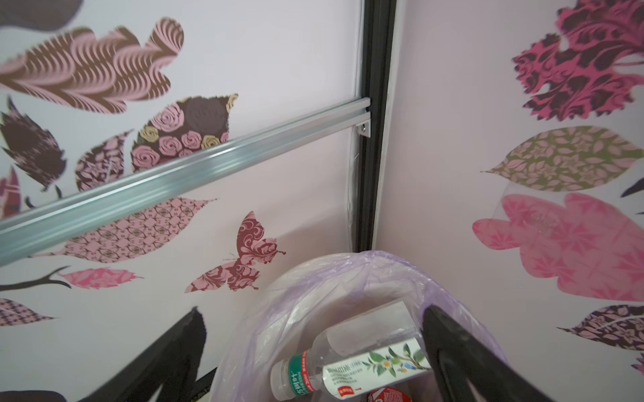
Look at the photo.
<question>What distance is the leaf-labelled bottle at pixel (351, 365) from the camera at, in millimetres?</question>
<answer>252 mm</answer>
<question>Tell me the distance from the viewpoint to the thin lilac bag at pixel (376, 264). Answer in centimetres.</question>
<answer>28.6 cm</answer>
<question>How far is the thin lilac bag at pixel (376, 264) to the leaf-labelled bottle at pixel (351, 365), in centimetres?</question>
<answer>10.9 cm</answer>
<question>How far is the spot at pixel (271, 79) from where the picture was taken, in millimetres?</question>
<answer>289 mm</answer>
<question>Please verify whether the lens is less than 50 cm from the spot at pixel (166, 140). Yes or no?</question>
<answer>Yes</answer>
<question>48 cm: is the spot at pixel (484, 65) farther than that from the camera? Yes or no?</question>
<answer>No</answer>
